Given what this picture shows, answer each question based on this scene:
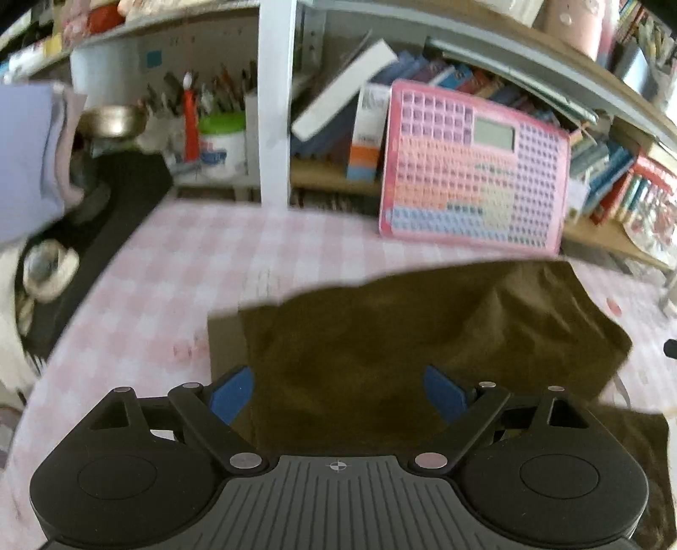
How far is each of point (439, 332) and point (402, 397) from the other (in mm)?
79

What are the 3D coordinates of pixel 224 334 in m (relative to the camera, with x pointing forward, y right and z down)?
(0.246, -0.095, 0.036)

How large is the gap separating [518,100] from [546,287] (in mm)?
285

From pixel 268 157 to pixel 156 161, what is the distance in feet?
0.66

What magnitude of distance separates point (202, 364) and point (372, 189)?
31.9cm

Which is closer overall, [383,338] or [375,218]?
[383,338]

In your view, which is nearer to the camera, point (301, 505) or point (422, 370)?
point (301, 505)

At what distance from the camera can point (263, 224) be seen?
0.40 metres

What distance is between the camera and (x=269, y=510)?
0.147 ft

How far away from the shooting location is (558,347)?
0.968 feet

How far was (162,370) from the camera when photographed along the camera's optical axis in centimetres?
24.3

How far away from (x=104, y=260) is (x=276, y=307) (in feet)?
0.81

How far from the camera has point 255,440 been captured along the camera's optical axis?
0.19m

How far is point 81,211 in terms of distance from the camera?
0.959 feet

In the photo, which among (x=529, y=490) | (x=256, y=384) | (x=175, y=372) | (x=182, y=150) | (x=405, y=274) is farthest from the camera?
(x=182, y=150)

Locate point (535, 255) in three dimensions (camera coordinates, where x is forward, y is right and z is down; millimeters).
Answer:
(427, 307, -56)

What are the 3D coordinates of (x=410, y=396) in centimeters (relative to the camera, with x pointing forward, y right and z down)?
(22.4, 5.3, 8.0)

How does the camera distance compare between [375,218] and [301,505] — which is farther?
[375,218]

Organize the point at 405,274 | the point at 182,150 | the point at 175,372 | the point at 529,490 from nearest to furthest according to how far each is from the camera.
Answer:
1. the point at 529,490
2. the point at 175,372
3. the point at 405,274
4. the point at 182,150

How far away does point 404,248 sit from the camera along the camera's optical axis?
1.302 ft

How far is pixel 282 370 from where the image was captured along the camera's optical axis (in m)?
0.23

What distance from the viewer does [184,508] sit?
1.64 inches

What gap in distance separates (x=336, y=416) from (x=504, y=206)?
370 mm
